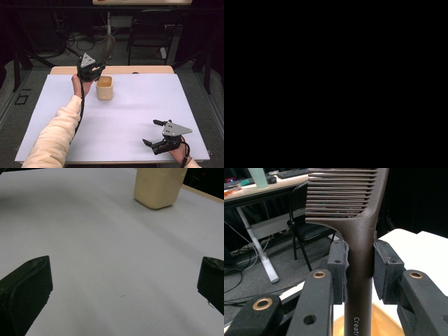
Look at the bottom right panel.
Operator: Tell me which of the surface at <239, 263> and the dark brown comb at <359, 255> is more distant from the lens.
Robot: The surface at <239, 263>.
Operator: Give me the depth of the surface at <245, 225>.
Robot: 1.343 m.
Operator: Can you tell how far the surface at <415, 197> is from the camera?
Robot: 1.127 m.
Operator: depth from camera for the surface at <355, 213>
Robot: 0.099 m.
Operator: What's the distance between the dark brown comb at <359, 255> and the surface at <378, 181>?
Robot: 0.049 m.
